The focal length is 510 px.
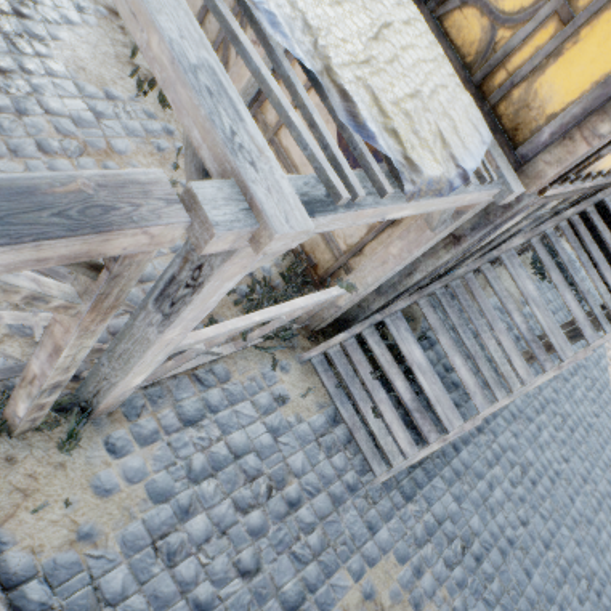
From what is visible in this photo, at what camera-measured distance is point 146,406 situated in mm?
4889

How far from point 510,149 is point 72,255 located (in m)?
3.90

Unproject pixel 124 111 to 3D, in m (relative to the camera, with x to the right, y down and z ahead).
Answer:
(-2.01, -2.19, 6.47)

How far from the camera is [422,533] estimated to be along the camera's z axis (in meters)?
5.87

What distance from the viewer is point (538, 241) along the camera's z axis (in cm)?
661

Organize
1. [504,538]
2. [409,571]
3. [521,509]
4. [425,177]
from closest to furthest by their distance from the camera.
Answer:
1. [425,177]
2. [409,571]
3. [504,538]
4. [521,509]

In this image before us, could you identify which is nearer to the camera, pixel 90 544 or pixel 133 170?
pixel 133 170

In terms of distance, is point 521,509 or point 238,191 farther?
point 521,509

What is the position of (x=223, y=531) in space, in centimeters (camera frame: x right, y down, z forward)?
(-72, 208, 468)

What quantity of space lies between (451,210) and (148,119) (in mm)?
4013

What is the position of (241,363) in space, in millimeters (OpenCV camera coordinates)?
(-655, 646, 5662)

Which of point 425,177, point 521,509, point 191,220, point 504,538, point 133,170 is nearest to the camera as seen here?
point 133,170

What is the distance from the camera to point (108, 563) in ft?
13.5

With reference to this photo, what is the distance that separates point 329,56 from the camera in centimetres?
329

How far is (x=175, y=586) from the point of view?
14.0 ft

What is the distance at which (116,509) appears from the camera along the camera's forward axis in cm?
434

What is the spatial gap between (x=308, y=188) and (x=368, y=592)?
4360mm

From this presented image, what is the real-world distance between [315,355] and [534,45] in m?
3.80

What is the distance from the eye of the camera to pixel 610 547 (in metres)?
7.86

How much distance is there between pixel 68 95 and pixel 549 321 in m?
6.17

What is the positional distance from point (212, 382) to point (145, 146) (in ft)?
9.56

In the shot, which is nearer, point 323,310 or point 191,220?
point 191,220

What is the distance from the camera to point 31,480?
163 inches
